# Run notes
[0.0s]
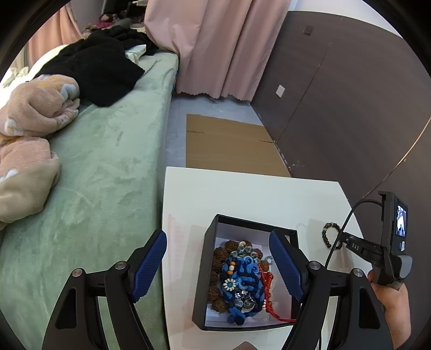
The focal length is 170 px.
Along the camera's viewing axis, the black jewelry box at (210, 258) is 141 mm out.
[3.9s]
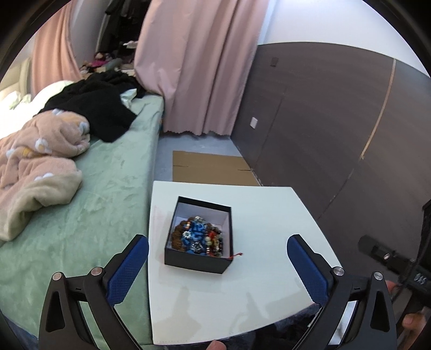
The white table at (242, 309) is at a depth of 212 mm.
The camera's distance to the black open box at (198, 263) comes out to 235 mm.
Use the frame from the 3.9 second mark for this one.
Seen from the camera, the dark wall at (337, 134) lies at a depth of 633 mm.
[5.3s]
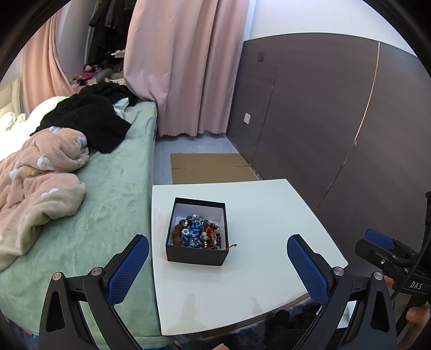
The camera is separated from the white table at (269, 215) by 409 mm.
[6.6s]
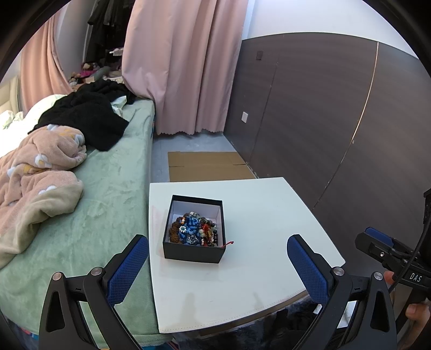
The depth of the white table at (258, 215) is 403 mm.
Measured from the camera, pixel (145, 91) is 1125 mm away.
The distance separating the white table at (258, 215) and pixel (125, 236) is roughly 314 mm.
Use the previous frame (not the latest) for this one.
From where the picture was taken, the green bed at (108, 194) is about 369 mm away.
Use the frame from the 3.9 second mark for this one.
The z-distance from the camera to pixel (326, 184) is 713 mm.
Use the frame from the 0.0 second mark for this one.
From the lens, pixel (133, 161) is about 250 mm away.
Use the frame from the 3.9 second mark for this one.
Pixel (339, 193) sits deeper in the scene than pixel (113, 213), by 338 mm.
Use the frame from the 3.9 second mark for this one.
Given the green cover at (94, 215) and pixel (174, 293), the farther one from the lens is the green cover at (94, 215).
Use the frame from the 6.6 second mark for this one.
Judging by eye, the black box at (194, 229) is 298 mm from the camera.
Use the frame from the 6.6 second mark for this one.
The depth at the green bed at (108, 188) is 375 mm.
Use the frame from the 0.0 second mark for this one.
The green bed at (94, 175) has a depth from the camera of 211 mm.
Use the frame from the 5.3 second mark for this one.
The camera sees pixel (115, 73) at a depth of 1573 mm.
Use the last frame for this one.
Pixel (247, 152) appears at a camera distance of 1423 mm.
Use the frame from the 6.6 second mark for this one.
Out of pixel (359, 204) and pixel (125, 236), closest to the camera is pixel (125, 236).
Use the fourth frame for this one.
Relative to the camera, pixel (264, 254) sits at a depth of 318 mm.
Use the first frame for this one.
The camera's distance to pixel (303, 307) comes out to 48 mm.
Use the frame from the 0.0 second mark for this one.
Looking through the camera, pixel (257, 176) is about 300 mm away.
